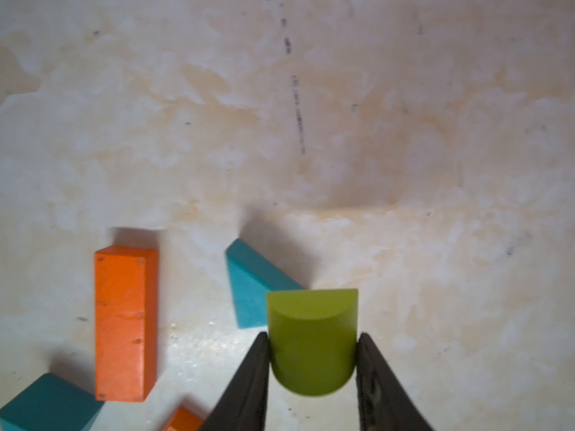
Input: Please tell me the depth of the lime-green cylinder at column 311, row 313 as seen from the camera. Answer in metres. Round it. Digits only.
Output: 0.09
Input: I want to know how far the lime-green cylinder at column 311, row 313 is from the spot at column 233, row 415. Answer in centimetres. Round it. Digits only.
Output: 4
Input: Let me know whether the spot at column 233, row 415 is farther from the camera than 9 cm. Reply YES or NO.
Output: NO
